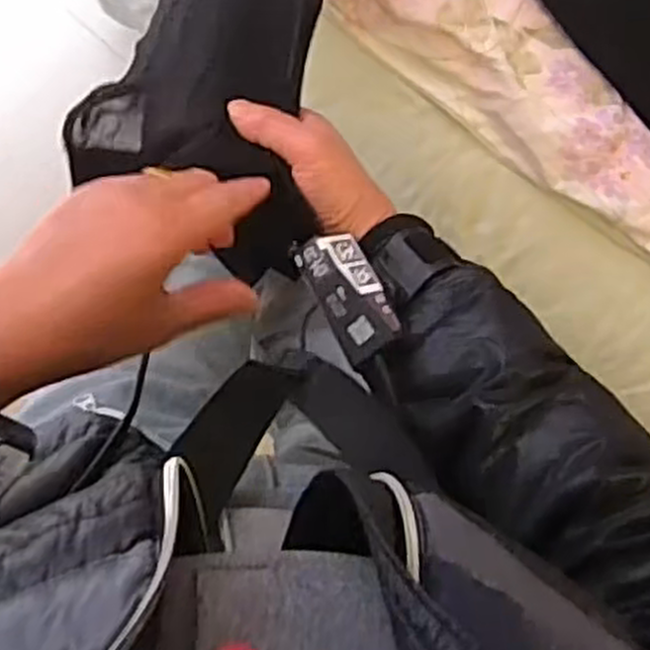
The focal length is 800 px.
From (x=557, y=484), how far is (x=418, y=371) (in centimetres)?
8.7

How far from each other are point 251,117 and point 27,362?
0.18m

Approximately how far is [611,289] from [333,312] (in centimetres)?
42.0

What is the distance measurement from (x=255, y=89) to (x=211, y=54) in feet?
0.14

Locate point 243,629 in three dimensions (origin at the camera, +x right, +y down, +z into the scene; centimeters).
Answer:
(-1.8, 7.4, 23.2)

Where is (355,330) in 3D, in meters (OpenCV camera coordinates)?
(0.017, 0.000, 0.412)

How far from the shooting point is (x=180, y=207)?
1.262ft

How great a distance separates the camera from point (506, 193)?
0.71 metres

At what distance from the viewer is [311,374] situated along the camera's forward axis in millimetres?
491

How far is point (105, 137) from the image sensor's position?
0.49 m

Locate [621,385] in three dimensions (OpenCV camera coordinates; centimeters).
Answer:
(29.2, 5.6, 77.8)

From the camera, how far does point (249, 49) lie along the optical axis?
48.2 centimetres

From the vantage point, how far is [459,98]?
0.68 metres

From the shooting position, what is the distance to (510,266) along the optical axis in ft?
2.42

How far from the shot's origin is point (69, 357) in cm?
37.6

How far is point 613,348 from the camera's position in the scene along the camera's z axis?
76.5 centimetres
